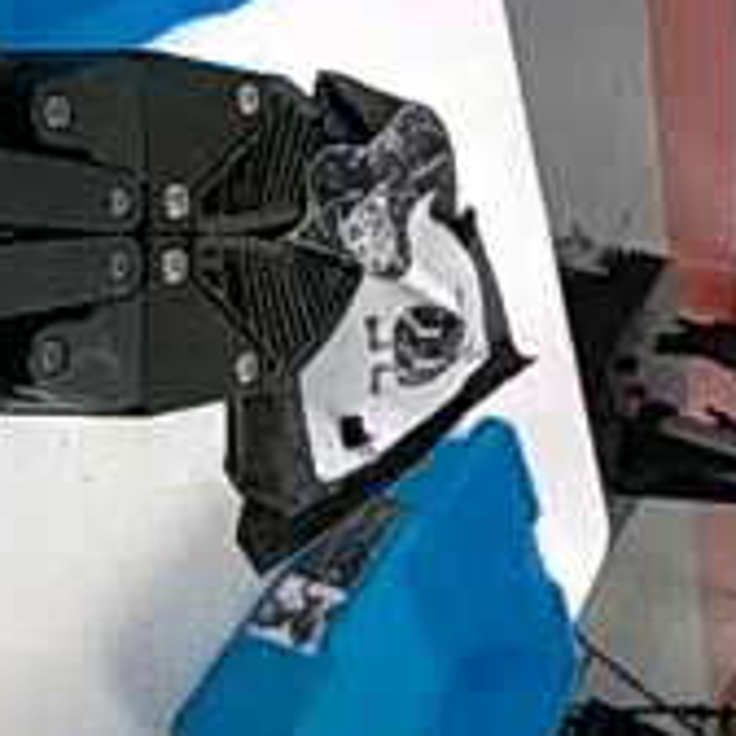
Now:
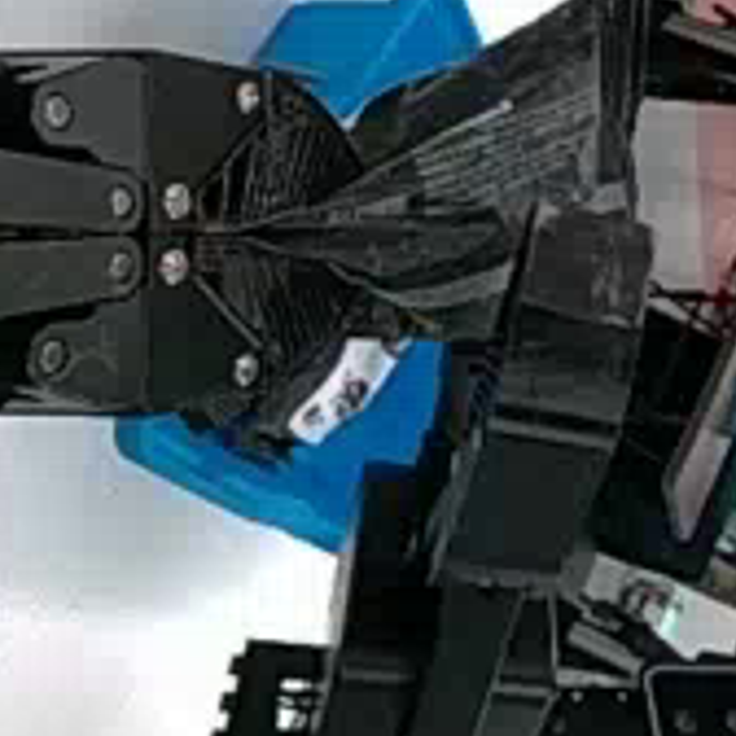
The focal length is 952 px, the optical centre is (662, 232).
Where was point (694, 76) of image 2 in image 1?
[690, 475]
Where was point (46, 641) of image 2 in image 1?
out of view
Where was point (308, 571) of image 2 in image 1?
out of view
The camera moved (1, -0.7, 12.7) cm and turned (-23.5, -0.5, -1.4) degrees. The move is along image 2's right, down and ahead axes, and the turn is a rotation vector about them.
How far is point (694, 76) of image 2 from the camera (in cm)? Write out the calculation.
Same point in image 1: (690, 475)
Lens distortion: small
Without the rotation = (690, 475) rotated by (23.5, 0.5, 1.4) degrees = (697, 79)
Shift in x = 697 - 694 = 3 px, too small to triangulate
Estimated depth ≈ 204.4 cm
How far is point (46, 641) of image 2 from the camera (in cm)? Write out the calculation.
Same point in image 1: out of view, so can't triangulate
Estimated depth ≈ 42.3 cm
